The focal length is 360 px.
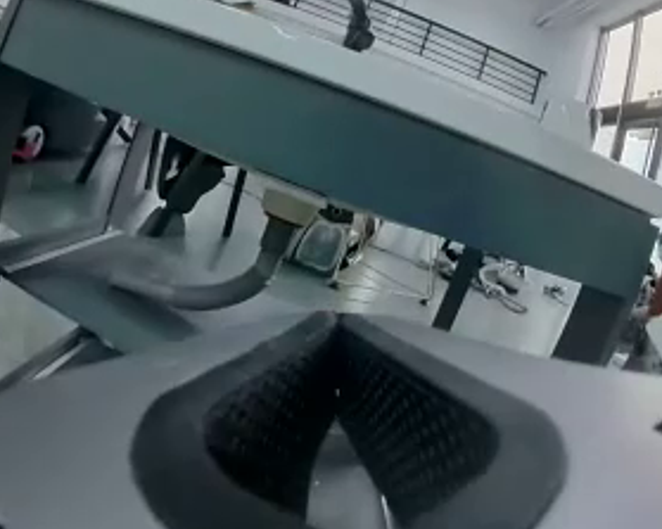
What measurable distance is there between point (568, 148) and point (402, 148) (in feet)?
0.469

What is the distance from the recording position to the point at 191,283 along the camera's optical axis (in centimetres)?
56.6

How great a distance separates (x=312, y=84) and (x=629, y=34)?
6.801 metres

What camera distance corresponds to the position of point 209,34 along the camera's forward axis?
218 mm

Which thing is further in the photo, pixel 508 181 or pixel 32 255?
pixel 32 255

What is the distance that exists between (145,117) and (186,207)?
42.33 inches

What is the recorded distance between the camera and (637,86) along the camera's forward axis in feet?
12.435

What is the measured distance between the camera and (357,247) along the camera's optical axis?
49.68 inches

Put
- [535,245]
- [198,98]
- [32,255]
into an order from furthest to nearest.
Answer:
[32,255] > [535,245] > [198,98]

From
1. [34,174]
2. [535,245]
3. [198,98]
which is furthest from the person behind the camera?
[34,174]

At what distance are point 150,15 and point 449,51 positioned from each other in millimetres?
6466

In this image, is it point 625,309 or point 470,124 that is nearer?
point 470,124

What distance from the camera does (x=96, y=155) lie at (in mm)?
1079

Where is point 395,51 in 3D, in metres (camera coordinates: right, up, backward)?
(1.118, 3.557, -5.247)

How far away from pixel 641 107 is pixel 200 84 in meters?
5.880

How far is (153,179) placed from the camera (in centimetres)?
138.1

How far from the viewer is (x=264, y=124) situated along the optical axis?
248 mm

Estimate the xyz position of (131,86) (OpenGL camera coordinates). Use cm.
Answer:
(-16.1, 13.2, -23.7)

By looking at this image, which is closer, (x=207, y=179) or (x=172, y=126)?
(x=172, y=126)

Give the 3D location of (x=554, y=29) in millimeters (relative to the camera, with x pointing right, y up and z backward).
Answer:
(4272, 4083, -5003)

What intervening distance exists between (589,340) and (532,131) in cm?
22.8

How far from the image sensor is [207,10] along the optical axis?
21.1cm

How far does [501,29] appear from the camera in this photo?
5.083m
